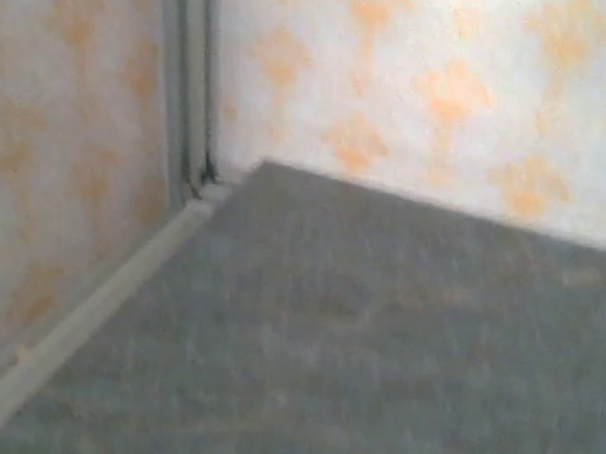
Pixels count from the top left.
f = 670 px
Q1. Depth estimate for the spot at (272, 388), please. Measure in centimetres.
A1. It's about 38.4 centimetres away.

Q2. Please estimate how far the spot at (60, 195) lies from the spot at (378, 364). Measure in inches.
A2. That's roughly 9.8 inches.

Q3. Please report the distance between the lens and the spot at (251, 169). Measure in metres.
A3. About 0.581 metres.

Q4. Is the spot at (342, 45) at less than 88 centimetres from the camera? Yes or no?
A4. yes

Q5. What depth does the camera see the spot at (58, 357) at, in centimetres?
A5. Depth: 40.7 centimetres.

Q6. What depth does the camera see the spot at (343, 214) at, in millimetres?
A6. About 533 millimetres.

